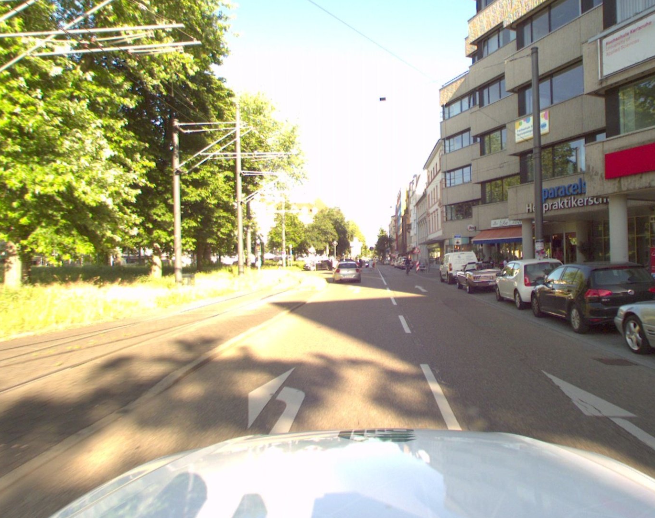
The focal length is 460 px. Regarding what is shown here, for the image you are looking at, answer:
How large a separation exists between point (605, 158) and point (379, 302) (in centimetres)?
968

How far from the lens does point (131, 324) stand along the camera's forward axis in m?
11.2

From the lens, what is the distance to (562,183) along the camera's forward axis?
23441 mm

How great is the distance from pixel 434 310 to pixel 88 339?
28.5 feet

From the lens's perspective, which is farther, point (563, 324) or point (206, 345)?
point (563, 324)

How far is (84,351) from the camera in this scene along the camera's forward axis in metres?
8.09

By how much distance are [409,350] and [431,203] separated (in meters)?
61.6

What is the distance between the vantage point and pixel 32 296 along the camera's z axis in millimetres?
12361

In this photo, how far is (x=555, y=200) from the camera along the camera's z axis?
23867mm

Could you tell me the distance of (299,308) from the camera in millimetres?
14815

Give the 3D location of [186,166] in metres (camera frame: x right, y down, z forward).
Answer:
(-6.93, -4.57, 23.83)

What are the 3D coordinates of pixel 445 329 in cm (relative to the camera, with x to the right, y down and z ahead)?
(259, 151, 986)

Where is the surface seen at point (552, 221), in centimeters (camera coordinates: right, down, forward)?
(1500, -248, 2947)

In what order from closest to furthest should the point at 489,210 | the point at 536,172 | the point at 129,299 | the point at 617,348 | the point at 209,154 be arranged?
the point at 617,348 → the point at 129,299 → the point at 536,172 → the point at 209,154 → the point at 489,210

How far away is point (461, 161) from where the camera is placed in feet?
165

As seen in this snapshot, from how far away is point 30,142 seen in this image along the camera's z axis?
43.1ft

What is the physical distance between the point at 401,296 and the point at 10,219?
12.9 metres

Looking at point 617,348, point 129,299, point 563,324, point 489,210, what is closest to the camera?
point 617,348

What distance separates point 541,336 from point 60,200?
525 inches

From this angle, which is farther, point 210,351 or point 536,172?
point 536,172

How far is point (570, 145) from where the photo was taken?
26.0 m

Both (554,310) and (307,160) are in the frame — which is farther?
(307,160)

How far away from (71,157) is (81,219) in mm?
1759
